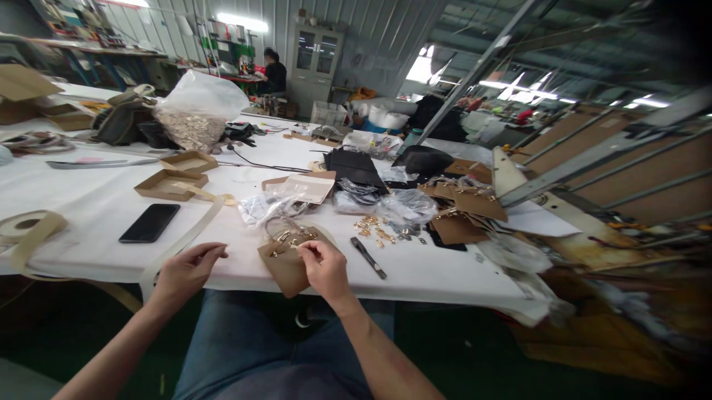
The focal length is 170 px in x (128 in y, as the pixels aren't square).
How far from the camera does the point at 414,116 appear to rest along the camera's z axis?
12.257 feet

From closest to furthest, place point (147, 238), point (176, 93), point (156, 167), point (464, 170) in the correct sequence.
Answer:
1. point (147, 238)
2. point (156, 167)
3. point (176, 93)
4. point (464, 170)

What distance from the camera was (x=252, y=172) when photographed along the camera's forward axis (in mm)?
689

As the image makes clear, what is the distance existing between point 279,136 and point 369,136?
1.956 ft

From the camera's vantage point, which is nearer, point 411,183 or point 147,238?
point 147,238

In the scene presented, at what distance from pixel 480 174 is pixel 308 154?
126.1cm

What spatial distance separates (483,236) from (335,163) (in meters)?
0.711

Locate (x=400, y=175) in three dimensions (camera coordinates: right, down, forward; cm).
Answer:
(22.3, -16.9, 99.3)

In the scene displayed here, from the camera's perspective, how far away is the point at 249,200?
0.504 meters

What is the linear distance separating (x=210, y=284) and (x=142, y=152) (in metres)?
0.827

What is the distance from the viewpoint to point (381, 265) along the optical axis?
53.1cm

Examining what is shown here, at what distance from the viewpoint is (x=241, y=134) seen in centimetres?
92.9

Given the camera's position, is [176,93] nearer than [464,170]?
Yes

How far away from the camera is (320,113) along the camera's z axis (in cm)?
265.7

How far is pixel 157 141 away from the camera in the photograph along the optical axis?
1.912ft

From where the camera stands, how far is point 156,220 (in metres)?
0.382

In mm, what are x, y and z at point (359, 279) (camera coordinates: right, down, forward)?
(5, 280, 480)

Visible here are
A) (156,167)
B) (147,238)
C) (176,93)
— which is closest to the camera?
(147,238)

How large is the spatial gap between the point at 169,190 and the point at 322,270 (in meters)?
0.593

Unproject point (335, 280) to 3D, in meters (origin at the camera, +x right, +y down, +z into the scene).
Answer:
(-0.038, 0.192, 0.312)

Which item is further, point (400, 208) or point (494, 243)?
point (494, 243)

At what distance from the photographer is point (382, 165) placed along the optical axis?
3.659 ft

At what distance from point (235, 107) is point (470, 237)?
4.109 ft
